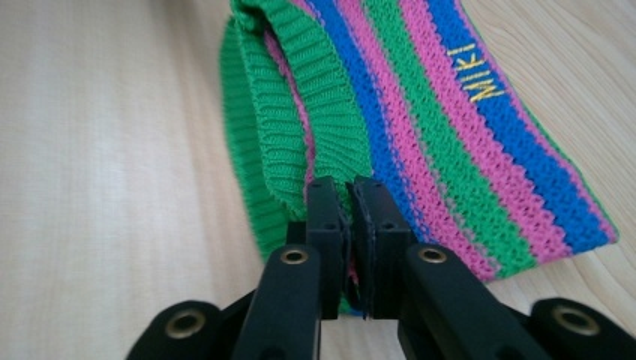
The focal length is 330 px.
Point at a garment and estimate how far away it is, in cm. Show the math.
Position in the image: (369, 93)
Edge pixels: (227, 140), (551, 140)
Apparent size = 551 - 227 = 324 px
Physical size ~ 12.5 cm
Depth = focal length * physical size / apparent size = 330 * 12.5 / 324 = 12.7 cm
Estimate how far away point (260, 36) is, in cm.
15.3
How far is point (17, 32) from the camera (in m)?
0.16
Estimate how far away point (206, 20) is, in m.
0.18
